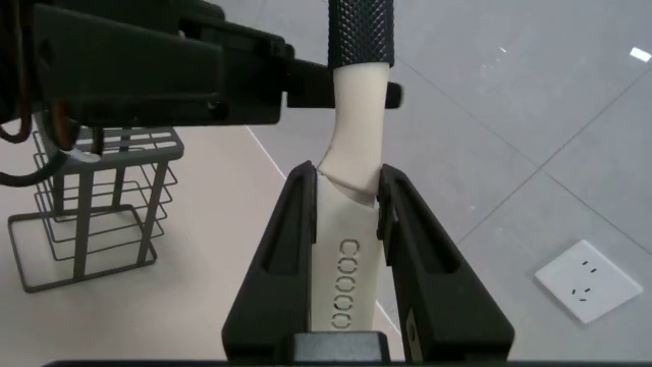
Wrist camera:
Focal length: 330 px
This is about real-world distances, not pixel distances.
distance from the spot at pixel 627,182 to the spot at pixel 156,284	0.603 metres
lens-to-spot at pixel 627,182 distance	0.396 metres
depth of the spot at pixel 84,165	0.312 metres
